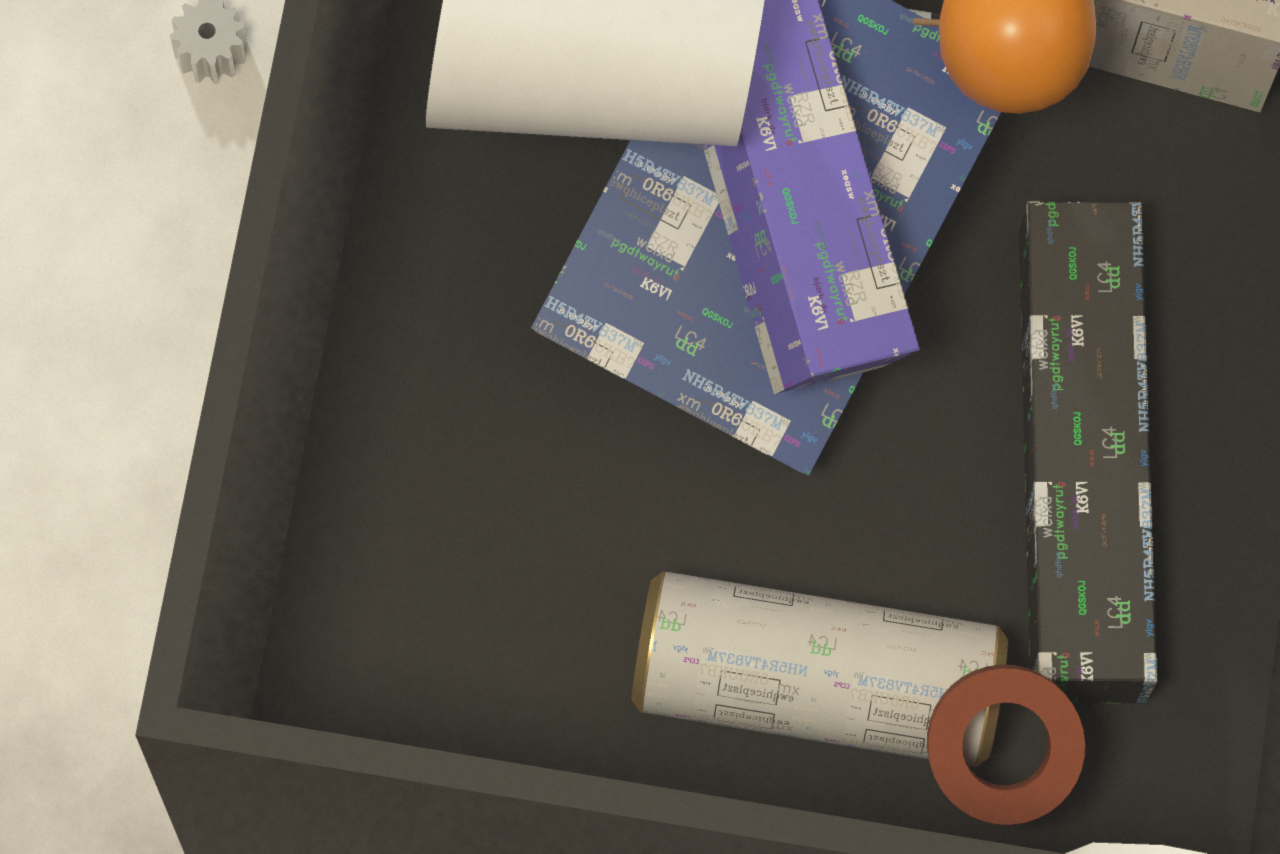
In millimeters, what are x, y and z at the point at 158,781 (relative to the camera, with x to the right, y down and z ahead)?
(-164, 120, 1499)

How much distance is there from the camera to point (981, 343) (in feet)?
5.600

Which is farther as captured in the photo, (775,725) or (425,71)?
(425,71)

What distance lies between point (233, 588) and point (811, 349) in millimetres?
225

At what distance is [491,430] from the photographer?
1694 mm

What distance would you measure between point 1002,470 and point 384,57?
0.961 ft

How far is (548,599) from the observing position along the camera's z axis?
1674 millimetres

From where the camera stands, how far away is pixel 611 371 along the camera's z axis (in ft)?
5.510

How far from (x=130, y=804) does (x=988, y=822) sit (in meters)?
0.321

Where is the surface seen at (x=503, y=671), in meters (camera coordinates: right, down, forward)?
(-0.052, 0.092, 1.666)

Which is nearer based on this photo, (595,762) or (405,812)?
(405,812)

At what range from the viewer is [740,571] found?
1.679 m

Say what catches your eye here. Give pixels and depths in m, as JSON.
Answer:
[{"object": "box", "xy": [1087, 450], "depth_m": 1.657}]

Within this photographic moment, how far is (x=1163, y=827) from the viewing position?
1.652m

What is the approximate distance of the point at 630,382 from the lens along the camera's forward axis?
1.700 meters

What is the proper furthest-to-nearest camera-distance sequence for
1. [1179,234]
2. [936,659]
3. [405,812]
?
[1179,234], [936,659], [405,812]

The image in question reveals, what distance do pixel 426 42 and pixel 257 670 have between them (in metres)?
0.264

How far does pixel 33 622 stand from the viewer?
167.2 cm
